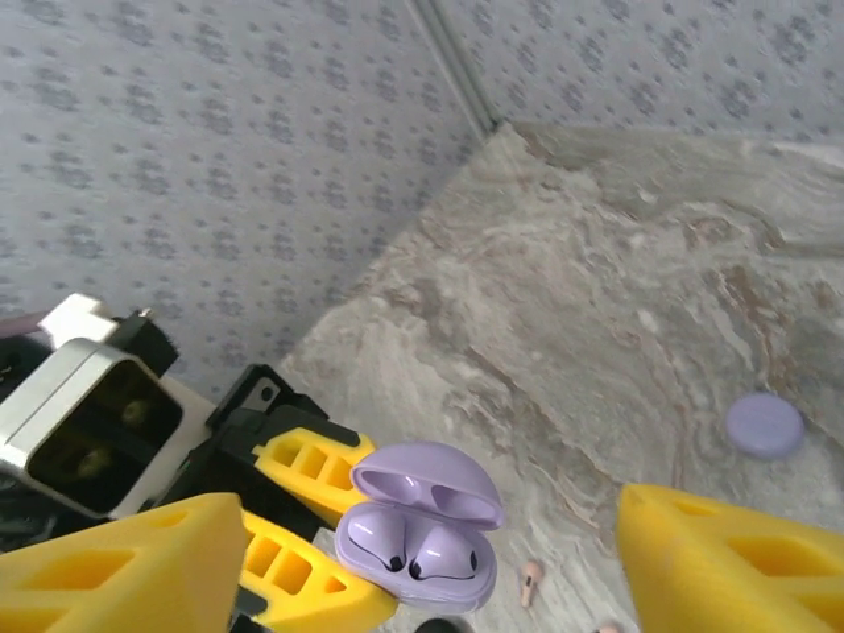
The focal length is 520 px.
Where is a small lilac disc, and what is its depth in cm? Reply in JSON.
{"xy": [765, 425], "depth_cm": 37.1}
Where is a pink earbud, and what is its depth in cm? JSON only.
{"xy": [530, 578], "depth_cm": 39.9}
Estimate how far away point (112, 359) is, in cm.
15.0
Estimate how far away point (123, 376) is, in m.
0.153
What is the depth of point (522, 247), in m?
0.654
